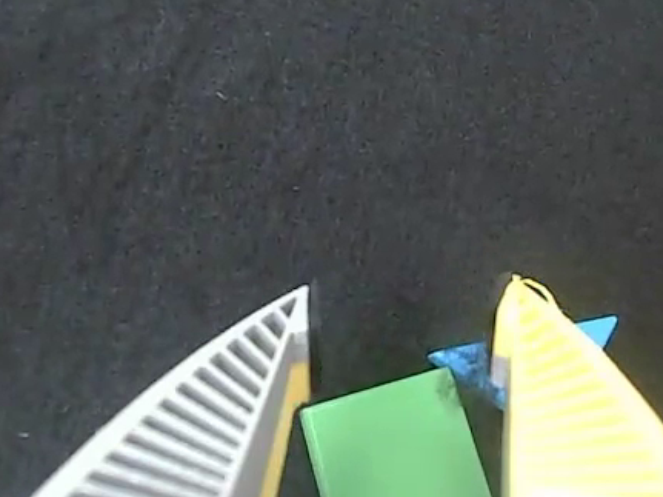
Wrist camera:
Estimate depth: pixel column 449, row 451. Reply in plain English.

Pixel column 449, row 451 lies at roughly 15.4 cm from the camera.

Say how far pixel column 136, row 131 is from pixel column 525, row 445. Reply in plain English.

The vector from pixel column 136, row 131 to pixel column 525, row 445 has a length of 12.3 cm.

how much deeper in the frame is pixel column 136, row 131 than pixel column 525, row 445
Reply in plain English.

The depth gap between pixel column 525, row 445 and the farther pixel column 136, row 131 is 7.8 cm.

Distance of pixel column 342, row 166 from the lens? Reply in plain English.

From the viewpoint of this photo, pixel column 342, row 166 is 18.0 cm away.

